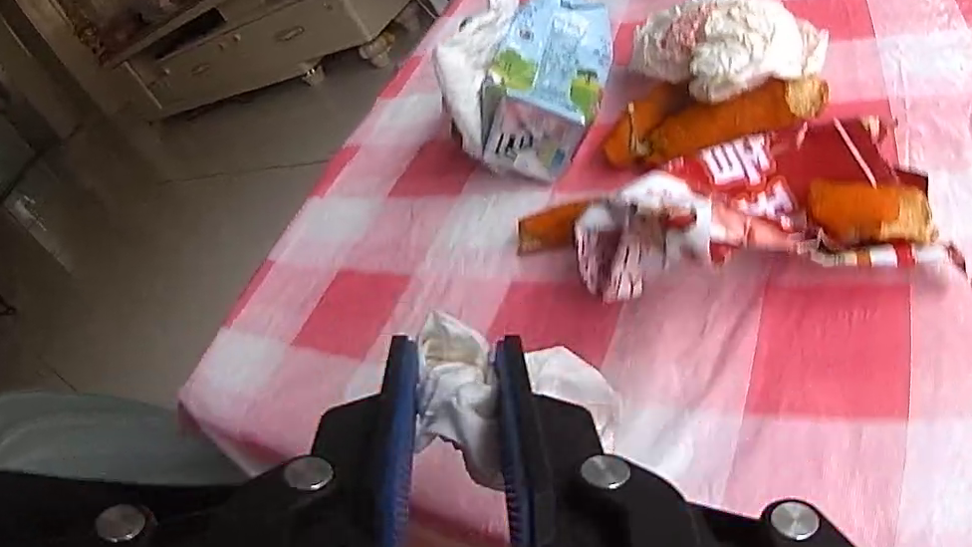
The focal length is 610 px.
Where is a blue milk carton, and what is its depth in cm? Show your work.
Position in the image: (547, 78)
Edge pixels: (489, 66), (600, 98)
Size in the image = sqrt((600 - 489)**2 + (98 - 66)**2) = 116 px
True size ~ 5.8 cm
Distance from the camera = focal length * true size / size in the image = 610 * 5.8 / 116 = 30.5 cm
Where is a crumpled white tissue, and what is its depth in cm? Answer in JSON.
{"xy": [457, 404], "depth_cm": 11.2}
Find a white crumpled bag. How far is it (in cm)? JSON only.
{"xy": [726, 43], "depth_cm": 24.2}
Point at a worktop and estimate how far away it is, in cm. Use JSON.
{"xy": [905, 337], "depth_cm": 15.6}
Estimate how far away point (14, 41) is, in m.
3.53
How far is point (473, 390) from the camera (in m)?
0.11
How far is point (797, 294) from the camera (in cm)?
19.2
